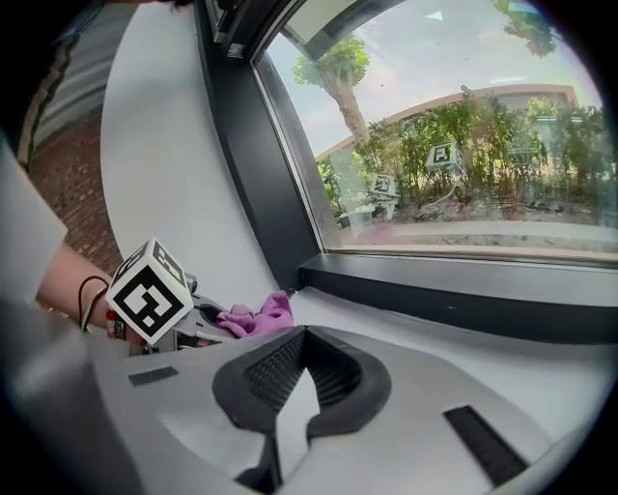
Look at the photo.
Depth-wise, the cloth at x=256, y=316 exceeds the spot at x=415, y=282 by 6cm.
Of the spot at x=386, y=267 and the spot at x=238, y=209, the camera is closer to the spot at x=386, y=267.
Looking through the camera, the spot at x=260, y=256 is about 31cm away.
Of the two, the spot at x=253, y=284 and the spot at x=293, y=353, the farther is the spot at x=253, y=284.
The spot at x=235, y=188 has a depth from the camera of 27cm.
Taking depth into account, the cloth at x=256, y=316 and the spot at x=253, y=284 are 11cm apart.
